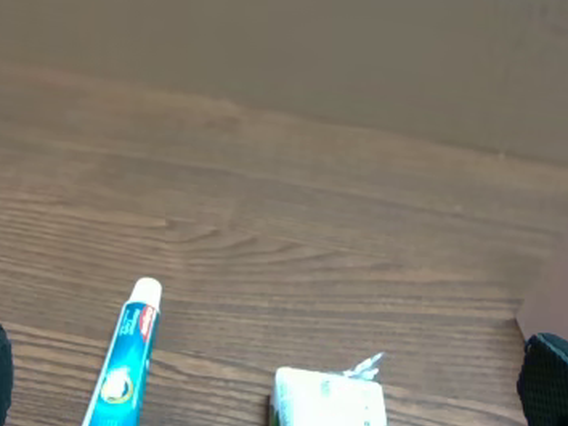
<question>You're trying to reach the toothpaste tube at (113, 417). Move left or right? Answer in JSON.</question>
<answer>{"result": "left"}</answer>
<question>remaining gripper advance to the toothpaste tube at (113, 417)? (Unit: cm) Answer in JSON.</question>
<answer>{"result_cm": 9.5}</answer>
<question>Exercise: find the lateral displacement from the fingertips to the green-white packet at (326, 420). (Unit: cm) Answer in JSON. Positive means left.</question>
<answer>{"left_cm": -2.8}</answer>
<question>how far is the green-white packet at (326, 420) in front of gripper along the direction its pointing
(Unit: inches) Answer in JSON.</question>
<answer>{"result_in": 3.8}</answer>
